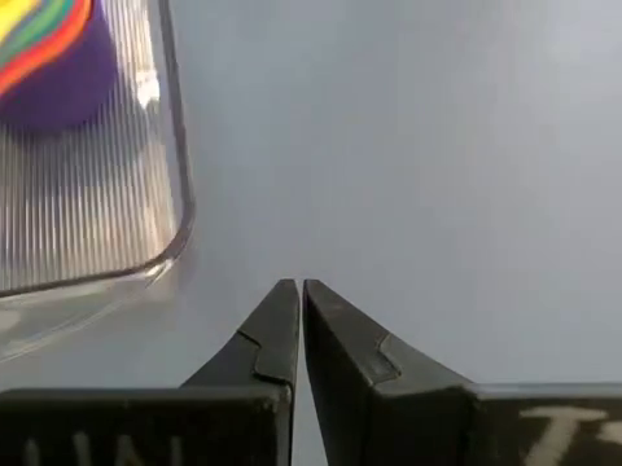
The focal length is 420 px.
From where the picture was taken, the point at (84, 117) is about 21.6 cm away.
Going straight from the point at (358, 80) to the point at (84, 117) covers 15.7 cm.
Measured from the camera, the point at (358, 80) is 25.9 cm away.
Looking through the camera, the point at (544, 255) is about 23.6 cm away.
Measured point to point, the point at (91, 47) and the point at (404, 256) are 18.5 cm apart.
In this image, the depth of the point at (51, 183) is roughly 21.2 cm.
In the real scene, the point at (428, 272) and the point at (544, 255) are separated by 6.4 cm, point to point.
